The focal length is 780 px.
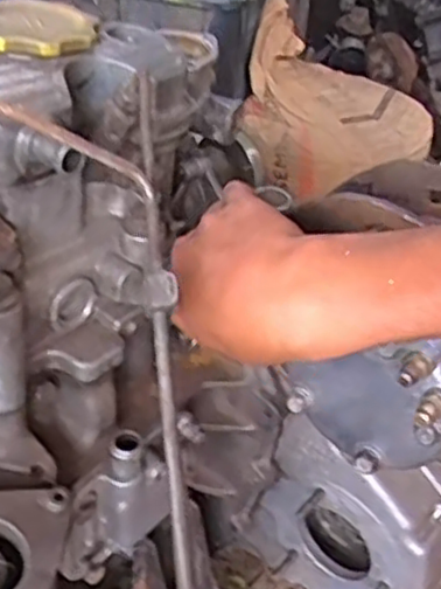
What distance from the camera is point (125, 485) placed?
0.485 metres

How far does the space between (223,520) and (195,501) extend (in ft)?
0.117

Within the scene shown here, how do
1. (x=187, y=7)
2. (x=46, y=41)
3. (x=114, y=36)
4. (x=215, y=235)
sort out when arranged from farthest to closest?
1. (x=187, y=7)
2. (x=114, y=36)
3. (x=46, y=41)
4. (x=215, y=235)

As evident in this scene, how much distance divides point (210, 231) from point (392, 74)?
1.121m

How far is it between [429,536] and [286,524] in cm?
12.6

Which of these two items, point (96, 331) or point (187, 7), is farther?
point (187, 7)

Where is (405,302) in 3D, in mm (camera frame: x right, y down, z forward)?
(80, 3, 335)

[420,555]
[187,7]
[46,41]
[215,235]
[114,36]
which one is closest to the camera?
[215,235]

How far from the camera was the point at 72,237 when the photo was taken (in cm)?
47.4

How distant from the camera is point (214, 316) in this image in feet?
1.265

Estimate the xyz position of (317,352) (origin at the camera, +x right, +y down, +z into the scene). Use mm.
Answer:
(45, 26, 357)

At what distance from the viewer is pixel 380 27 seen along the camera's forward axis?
1524 mm

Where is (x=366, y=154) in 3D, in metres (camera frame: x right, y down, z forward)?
(0.214, -0.204, 1.121)

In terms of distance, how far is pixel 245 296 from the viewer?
1.214 ft

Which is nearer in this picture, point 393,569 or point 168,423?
point 168,423

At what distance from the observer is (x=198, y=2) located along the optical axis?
1.109 meters

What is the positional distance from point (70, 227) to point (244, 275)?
142 mm

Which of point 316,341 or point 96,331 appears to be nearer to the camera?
point 316,341

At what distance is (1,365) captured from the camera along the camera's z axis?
42.9 centimetres

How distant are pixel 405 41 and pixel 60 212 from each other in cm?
111.9

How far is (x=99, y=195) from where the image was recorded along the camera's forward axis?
1.643ft

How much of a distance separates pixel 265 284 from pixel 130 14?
927 mm

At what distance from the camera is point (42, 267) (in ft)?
1.501
